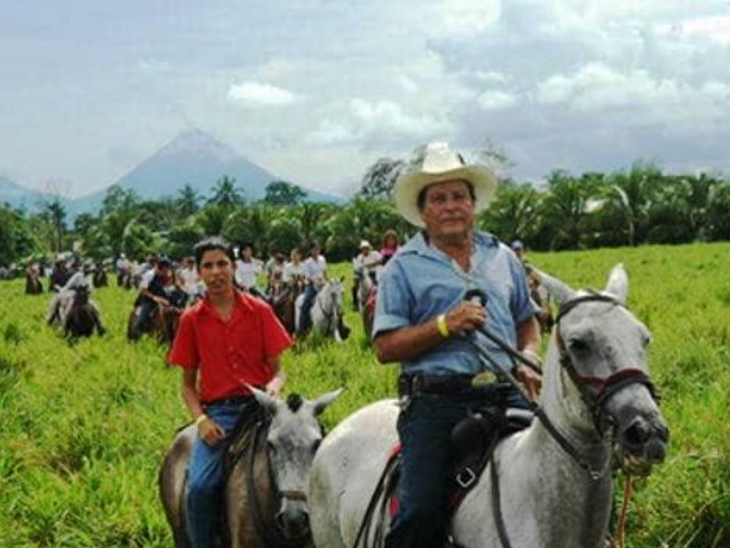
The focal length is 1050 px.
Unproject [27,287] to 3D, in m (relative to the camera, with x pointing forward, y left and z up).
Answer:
(39.84, 12.90, -0.51)

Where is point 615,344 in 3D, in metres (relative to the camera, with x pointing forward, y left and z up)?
(3.24, -0.76, -0.22)

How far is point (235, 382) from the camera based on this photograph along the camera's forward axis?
574 centimetres

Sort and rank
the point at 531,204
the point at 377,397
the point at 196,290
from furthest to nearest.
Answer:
the point at 531,204
the point at 196,290
the point at 377,397

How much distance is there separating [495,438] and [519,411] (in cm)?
19

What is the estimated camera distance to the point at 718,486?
637 cm

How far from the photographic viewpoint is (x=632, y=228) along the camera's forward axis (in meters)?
52.0

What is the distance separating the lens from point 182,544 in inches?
230

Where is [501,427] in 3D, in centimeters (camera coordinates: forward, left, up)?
(402, -52, -58)

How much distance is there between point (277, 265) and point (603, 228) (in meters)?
30.8

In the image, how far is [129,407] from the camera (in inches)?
418

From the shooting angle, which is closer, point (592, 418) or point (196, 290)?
point (592, 418)

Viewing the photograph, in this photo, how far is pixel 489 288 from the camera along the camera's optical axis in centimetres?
423

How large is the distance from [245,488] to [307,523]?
1.46 ft

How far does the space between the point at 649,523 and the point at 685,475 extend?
433 mm

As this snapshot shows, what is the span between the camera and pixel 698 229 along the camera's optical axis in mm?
52558

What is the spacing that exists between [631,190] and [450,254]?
170 feet

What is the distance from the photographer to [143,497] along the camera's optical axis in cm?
712

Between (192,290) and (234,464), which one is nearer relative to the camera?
(234,464)

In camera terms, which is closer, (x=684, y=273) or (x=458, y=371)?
(x=458, y=371)

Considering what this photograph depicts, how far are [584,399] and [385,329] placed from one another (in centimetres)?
106

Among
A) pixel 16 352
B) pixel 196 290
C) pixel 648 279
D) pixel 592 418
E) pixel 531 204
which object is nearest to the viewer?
pixel 592 418

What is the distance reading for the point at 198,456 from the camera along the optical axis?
18.3 feet
